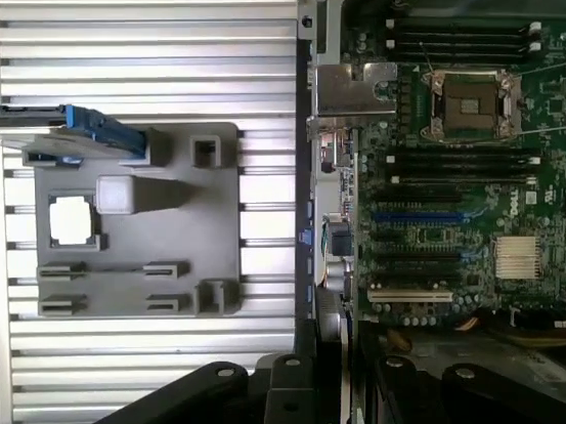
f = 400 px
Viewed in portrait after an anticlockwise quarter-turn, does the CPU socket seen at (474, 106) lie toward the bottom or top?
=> top
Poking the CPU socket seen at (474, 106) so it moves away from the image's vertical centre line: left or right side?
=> left
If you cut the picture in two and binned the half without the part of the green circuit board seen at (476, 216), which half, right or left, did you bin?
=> left
